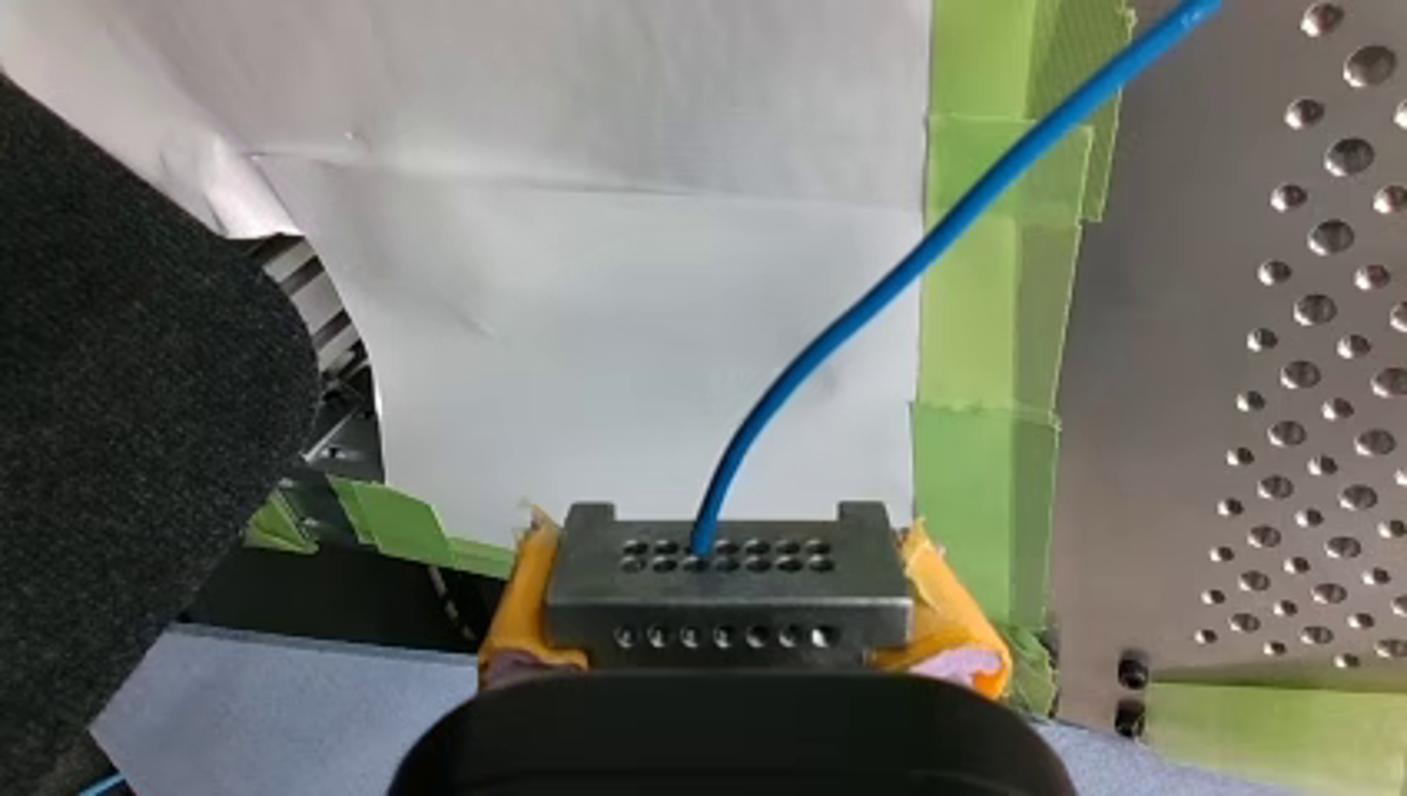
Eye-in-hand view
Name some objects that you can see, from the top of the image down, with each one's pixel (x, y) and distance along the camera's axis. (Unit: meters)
1. white paper sheet: [94, 64]; 0.388 m
2. white paper sheet: [572, 243]; 0.336 m
3. green tape: [997, 306]; 0.276 m
4. black fabric chair: [157, 386]; 0.386 m
5. perforated metal plate: [1232, 482]; 0.285 m
6. green tape: [399, 525]; 0.504 m
7. green tape: [273, 525]; 0.544 m
8. green tape: [1033, 688]; 0.375 m
9. green tape: [1305, 741]; 0.337 m

